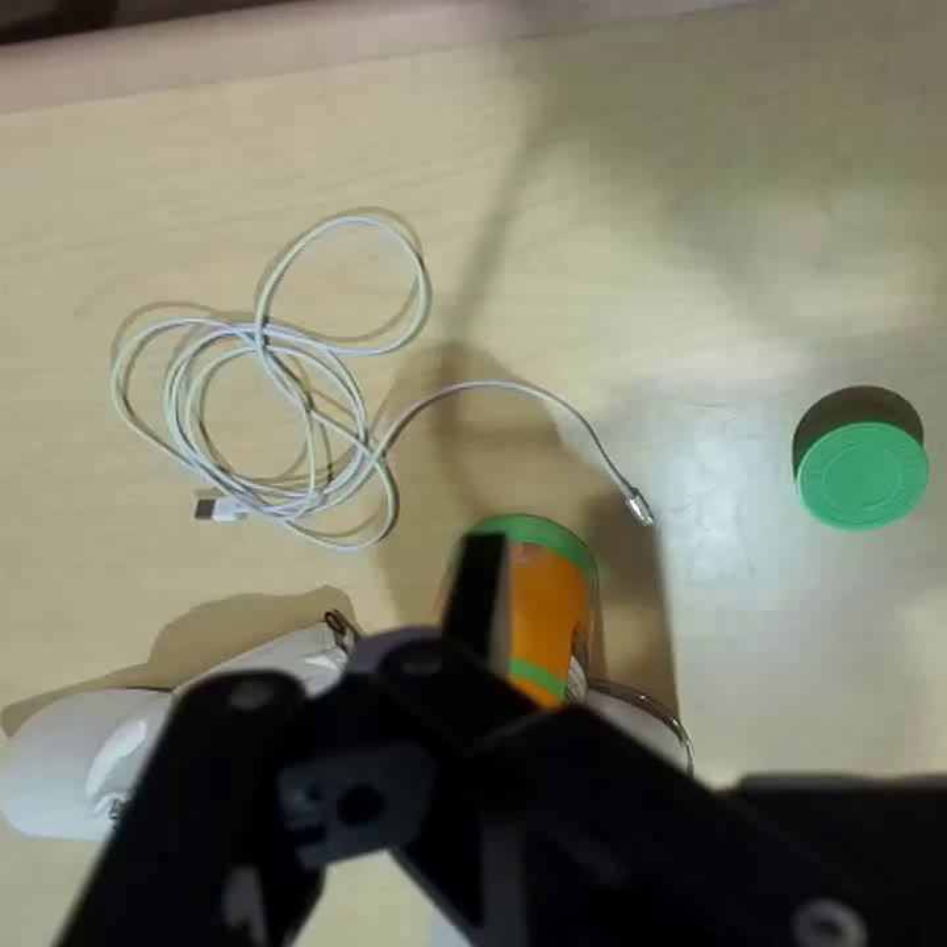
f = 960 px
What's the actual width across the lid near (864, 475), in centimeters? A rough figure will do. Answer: Around 7 cm across.
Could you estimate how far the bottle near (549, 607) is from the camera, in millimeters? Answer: Around 503 mm.
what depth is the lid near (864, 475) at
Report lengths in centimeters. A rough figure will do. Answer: About 52 cm from the camera.
